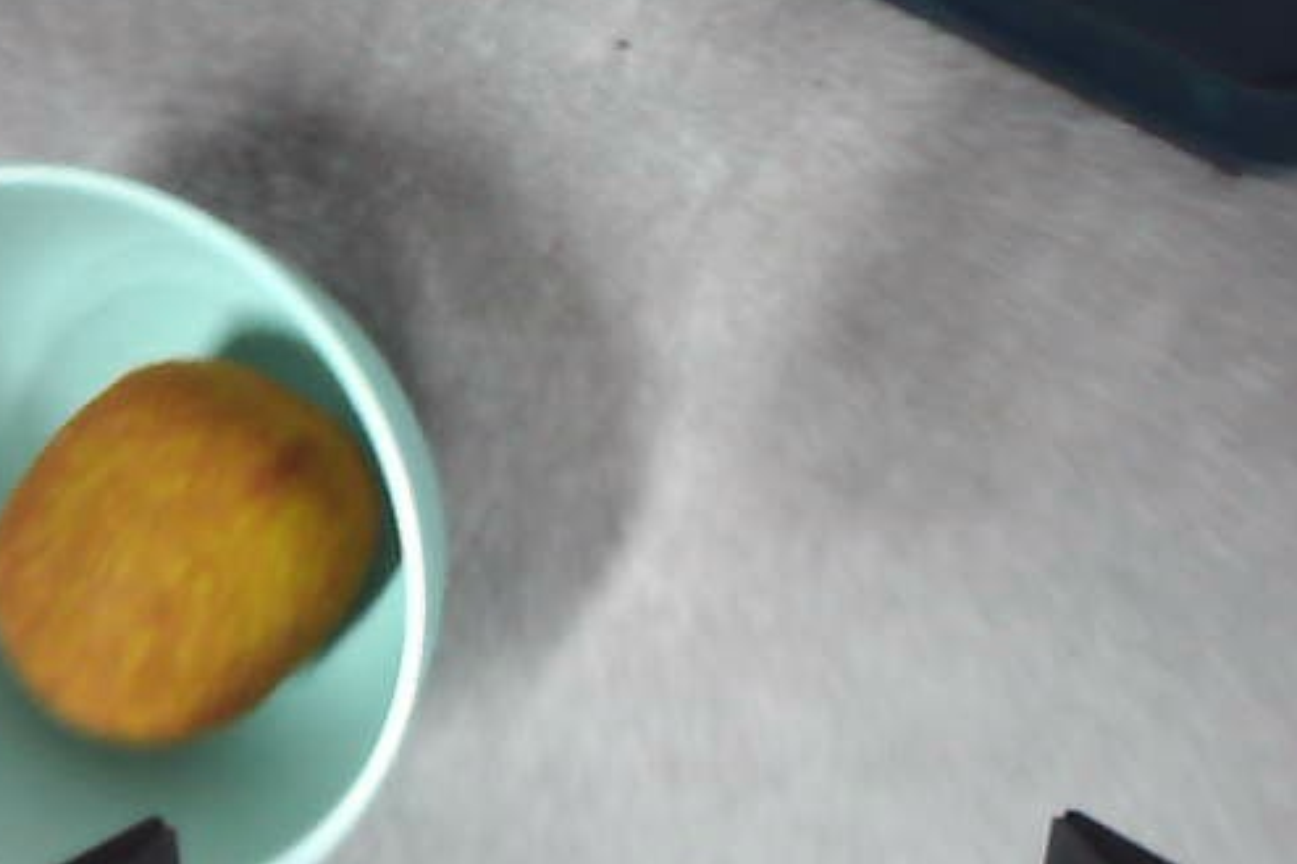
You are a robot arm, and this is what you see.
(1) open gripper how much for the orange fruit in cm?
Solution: 7.1
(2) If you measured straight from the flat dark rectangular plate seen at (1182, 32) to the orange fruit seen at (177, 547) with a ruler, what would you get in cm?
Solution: 18.2
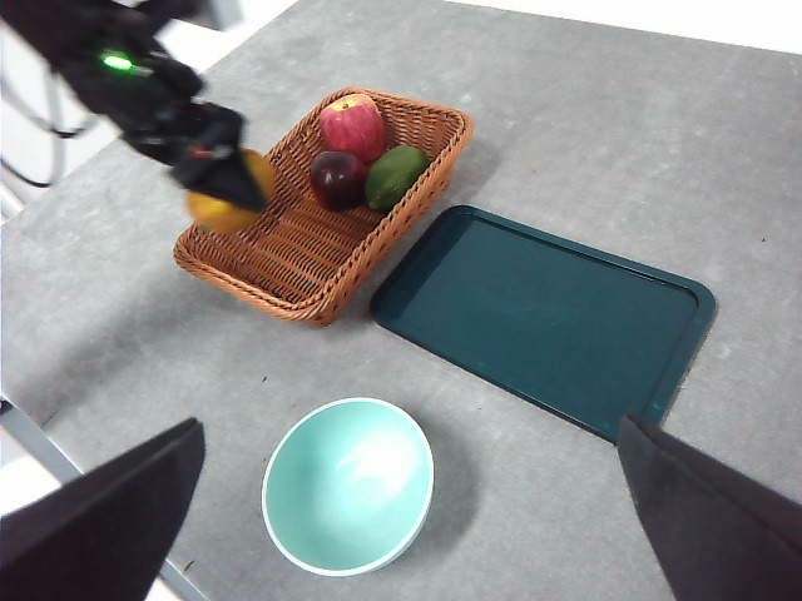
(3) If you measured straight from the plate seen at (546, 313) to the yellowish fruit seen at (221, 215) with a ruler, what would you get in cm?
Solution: 28.6
